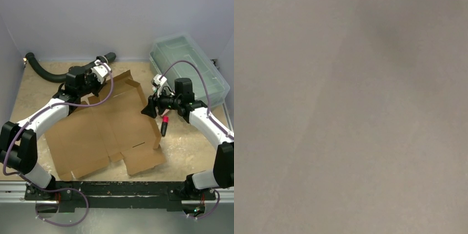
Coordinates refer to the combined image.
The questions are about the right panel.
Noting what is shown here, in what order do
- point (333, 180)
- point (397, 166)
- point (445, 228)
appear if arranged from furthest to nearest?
point (333, 180), point (397, 166), point (445, 228)

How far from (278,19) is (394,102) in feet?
0.335

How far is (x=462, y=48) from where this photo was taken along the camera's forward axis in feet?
0.747

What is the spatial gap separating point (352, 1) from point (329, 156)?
0.086 m

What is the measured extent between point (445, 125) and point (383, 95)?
4.2cm

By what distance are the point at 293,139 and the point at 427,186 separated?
9.8 centimetres

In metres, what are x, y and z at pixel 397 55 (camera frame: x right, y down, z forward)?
(0.025, -0.031, 0.254)

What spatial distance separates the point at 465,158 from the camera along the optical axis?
0.709 feet

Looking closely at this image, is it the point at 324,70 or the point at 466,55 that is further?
the point at 324,70

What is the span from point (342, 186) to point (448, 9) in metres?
0.108

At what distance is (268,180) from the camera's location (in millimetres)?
308

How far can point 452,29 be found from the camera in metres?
0.234

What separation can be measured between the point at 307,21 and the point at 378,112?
3.04 inches

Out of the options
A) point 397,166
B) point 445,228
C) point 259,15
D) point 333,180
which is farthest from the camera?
point 259,15

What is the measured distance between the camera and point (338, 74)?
0.278m

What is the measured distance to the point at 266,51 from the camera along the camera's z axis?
31.7 centimetres

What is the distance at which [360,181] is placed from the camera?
258 millimetres

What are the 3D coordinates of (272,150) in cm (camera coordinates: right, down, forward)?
(-4.5, 2.1, 30.7)

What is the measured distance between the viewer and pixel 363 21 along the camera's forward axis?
27.2cm

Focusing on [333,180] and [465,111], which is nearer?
[465,111]

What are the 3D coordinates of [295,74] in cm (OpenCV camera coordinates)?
(-3.0, -2.4, 30.0)

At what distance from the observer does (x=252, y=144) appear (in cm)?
31.9

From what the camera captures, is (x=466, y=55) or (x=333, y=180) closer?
(x=466, y=55)
